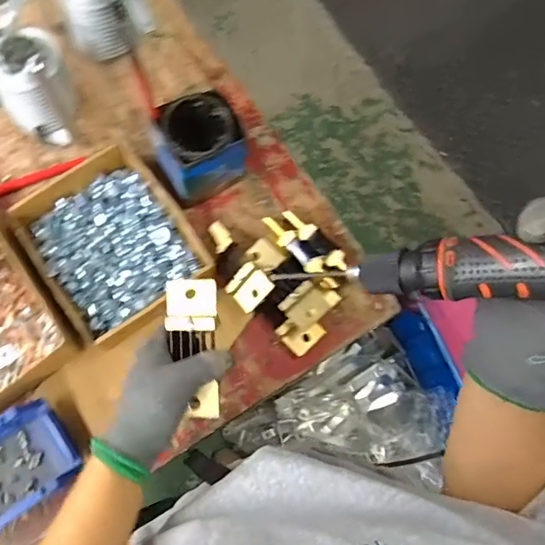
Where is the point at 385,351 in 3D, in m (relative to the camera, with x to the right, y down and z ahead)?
(0.300, 0.224, 1.418)

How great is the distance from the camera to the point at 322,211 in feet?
2.256

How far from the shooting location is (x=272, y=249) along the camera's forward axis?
0.632 m

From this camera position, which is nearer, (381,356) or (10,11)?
(10,11)

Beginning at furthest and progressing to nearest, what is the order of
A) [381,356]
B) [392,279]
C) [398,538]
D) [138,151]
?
[381,356]
[138,151]
[392,279]
[398,538]

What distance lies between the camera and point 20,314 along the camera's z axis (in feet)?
1.905

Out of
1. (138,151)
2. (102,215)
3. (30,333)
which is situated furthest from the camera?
(138,151)

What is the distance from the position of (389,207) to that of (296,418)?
74.3 cm

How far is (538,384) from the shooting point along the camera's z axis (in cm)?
31.7

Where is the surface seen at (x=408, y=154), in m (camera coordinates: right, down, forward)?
(0.428, -0.380, 1.737)

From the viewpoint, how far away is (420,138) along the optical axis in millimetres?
1725

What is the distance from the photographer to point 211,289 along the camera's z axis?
0.442 meters

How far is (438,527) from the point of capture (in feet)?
0.987

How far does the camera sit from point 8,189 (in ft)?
2.129

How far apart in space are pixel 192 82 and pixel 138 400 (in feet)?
1.776

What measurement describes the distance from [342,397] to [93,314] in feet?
2.866

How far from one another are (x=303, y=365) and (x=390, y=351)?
2.764ft

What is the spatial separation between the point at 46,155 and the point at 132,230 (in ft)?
0.596

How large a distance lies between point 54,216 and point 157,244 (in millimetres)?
146

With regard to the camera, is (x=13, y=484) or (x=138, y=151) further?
(x=138, y=151)

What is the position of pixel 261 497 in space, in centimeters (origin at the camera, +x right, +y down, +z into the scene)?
(-1.1, 18.7, 40.3)

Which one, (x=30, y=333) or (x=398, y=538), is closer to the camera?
(x=398, y=538)

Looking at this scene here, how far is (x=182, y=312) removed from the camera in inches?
17.31
